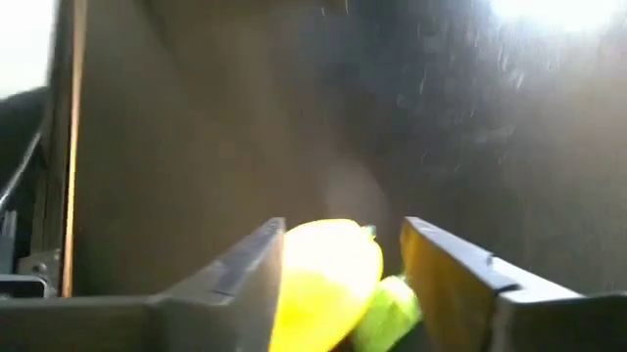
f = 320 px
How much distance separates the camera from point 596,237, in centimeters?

~16.3 cm

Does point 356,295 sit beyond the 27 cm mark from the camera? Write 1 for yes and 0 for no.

0

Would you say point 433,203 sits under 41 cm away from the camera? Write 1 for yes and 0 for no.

1

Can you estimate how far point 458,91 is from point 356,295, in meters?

~0.146 m

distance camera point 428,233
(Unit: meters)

~0.091 m

